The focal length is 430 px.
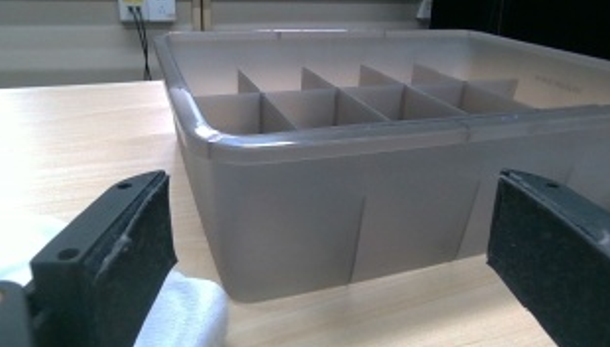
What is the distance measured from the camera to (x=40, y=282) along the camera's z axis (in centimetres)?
6.2

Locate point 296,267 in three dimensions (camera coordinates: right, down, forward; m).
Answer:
(-0.004, 0.039, 0.180)

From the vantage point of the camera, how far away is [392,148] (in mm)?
156

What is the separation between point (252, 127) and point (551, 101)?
0.789 feet

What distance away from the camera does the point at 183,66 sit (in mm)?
334

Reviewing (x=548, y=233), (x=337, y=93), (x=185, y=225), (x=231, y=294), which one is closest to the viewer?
(x=548, y=233)

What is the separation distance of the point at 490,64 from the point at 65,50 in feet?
4.061

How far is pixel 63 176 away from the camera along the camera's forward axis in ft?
0.903

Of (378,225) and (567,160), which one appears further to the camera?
(567,160)

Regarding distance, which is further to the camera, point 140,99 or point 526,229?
point 140,99

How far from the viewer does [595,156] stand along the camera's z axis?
0.705ft

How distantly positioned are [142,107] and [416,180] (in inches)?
12.44

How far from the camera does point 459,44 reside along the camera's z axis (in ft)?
1.391

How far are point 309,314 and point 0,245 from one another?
0.155 meters

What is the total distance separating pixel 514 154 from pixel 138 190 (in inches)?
6.51

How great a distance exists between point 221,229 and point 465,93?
0.862ft

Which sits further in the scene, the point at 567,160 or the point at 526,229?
the point at 567,160

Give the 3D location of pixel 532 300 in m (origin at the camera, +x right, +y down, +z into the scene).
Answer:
(0.045, 0.025, 0.087)

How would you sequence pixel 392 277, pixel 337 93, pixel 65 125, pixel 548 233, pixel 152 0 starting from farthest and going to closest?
pixel 152 0 > pixel 65 125 > pixel 337 93 > pixel 392 277 > pixel 548 233

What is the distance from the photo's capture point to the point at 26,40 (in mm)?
1182

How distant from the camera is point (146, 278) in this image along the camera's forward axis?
83 mm

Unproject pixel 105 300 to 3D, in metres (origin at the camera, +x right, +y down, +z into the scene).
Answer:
(-0.031, 0.020, 0.066)

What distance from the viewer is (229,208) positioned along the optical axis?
6.19 inches
